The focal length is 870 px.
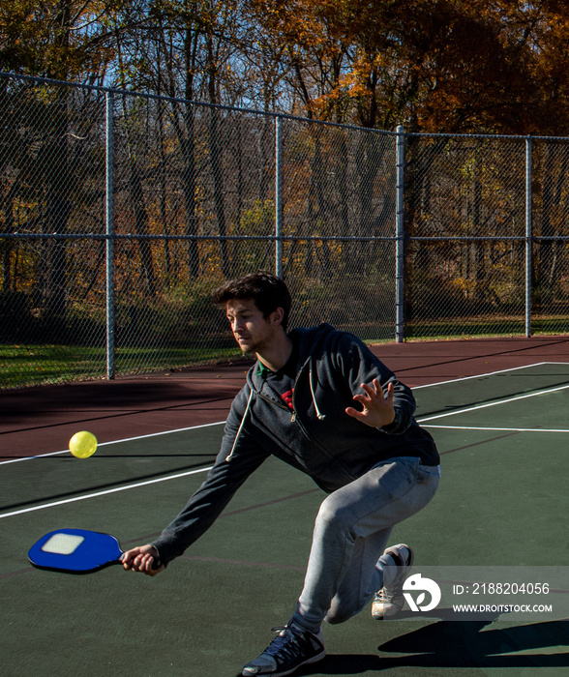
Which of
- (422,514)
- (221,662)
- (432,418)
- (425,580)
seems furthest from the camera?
(432,418)

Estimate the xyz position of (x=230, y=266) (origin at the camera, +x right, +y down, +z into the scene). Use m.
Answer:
(-1.01, -1.36, 16.33)

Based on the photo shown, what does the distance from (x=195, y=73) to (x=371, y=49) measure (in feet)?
15.3

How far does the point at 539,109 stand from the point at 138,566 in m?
22.0

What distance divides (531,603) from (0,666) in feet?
7.36

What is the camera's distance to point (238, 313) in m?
3.41

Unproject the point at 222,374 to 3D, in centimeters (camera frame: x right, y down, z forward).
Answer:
(-92, 53, 1274)

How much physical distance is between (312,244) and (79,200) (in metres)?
4.52

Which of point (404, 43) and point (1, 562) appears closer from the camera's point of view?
point (1, 562)

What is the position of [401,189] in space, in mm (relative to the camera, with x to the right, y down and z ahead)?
(2210, -2834, 16453)

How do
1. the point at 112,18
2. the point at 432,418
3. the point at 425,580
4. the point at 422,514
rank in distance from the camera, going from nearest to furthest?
1. the point at 425,580
2. the point at 422,514
3. the point at 432,418
4. the point at 112,18

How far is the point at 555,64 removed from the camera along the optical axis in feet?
77.0

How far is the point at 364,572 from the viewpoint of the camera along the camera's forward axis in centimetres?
337

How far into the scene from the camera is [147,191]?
15.7 m

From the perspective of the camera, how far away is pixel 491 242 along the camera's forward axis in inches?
915

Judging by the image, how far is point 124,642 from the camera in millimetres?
3496

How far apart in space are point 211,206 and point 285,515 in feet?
41.0

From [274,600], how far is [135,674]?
35.0 inches

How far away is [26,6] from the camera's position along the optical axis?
18047 millimetres

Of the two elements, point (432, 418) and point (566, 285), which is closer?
point (432, 418)

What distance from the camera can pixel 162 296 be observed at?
15.6 meters

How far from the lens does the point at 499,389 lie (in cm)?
1066

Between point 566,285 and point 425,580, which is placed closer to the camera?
point 425,580
